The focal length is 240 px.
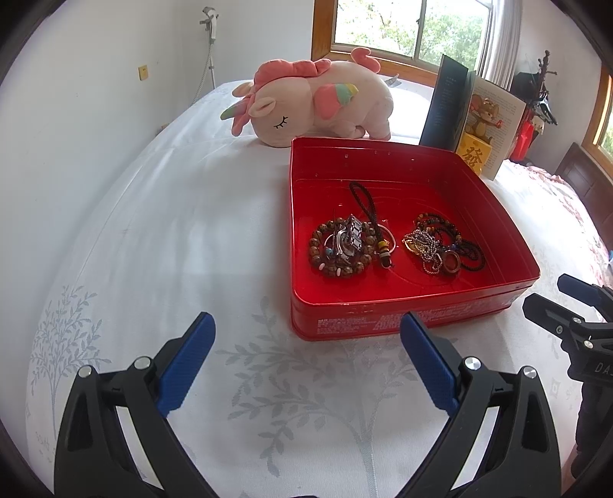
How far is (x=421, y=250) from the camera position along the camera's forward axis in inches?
9.41

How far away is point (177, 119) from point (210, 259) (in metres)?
0.587

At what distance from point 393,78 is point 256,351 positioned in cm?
52.0

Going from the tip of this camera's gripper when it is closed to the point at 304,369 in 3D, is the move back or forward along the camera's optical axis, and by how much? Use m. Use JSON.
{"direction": "forward", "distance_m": 0.041}

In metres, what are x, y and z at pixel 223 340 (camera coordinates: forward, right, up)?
(0.183, -0.072, -0.076)

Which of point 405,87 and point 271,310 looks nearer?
point 271,310

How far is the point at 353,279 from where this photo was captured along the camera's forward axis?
0.225 metres

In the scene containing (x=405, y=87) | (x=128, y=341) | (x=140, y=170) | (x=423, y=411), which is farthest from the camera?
(x=405, y=87)

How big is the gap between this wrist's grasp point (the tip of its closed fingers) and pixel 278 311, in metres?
0.078

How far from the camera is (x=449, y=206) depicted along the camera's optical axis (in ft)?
1.004

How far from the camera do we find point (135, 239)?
25.3cm

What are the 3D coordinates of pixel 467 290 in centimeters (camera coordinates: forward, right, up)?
(14.0, 11.6, -2.8)

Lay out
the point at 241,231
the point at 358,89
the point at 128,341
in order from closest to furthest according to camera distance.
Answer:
the point at 128,341 < the point at 241,231 < the point at 358,89

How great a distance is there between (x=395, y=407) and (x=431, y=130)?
40.0 centimetres

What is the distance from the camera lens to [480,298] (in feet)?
0.501

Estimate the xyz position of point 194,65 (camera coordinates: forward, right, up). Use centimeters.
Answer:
(110.8, -78.7, 129.9)

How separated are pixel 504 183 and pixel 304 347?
554mm

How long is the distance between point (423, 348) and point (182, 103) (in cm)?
191.2

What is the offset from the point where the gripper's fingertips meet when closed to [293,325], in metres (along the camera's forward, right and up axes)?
(0.064, -0.011, -0.028)

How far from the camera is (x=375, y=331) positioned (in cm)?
17.8

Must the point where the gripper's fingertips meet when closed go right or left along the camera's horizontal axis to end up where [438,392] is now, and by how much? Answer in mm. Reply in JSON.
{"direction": "right", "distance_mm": 48}

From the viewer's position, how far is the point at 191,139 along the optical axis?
0.434 m

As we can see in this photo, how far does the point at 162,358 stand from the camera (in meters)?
0.069

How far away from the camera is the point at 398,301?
13.7 centimetres

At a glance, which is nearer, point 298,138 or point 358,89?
point 298,138

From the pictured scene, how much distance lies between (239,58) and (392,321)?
180.5 centimetres

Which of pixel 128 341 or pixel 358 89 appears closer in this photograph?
pixel 128 341
